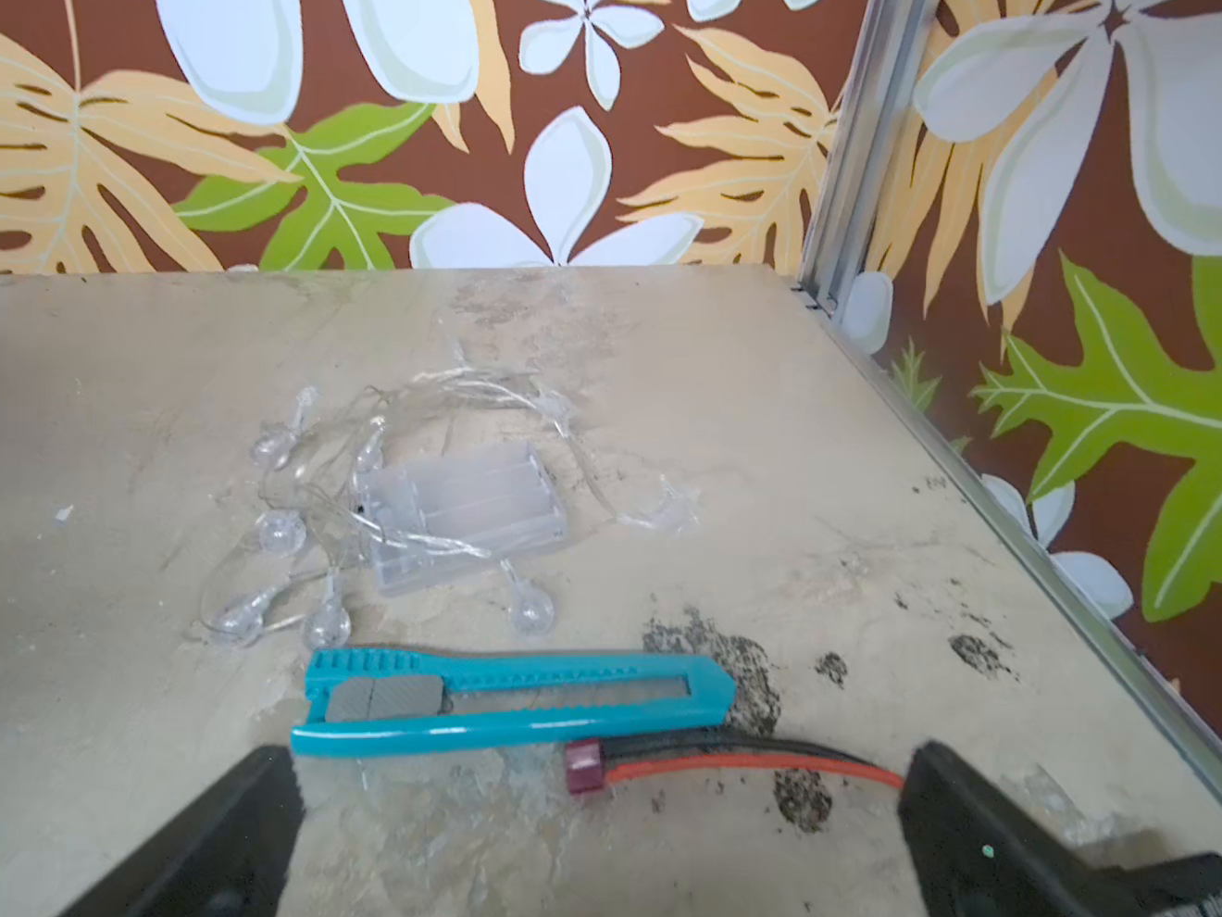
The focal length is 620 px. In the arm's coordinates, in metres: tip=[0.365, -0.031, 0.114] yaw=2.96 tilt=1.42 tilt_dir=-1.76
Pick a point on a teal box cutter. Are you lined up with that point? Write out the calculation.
Teal box cutter: at (374, 693)
Where the gripper would land, going straight down: below the image
Offset right in the image ≈ -0.067 m
Offset up in the image ≈ 0.067 m
Image right, in the arm's axes = (cos(yaw), sin(yaw)) = (cos(2.96), sin(2.96)) = (-0.984, 0.181)
Image up, in the arm's axes = (-sin(yaw), cos(yaw)) = (-0.181, -0.984)
Move = offset right × image right + offset up × image up = -0.067 × (-0.984, 0.181) + 0.067 × (-0.181, -0.984) = (0.054, -0.078) m
Goal = tip + move = (0.365, -0.031) + (0.054, -0.078) = (0.419, -0.109) m
Distance to move = √(0.054² + (-0.078)²) = 0.095 m
Lined up (within 0.02 m)? 0.095 ≥ 0.02, so no
